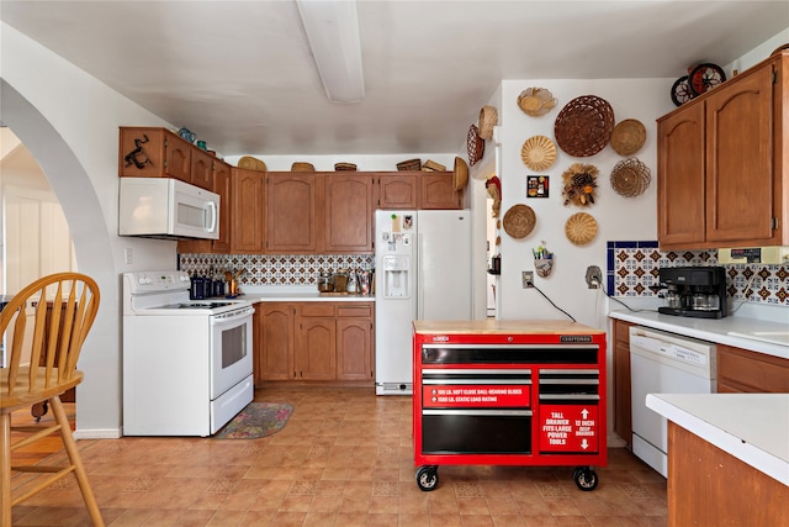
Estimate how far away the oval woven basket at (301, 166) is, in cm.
452.3
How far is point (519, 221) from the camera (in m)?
2.828
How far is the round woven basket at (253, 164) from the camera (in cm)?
451.6
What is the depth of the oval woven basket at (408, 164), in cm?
448.8
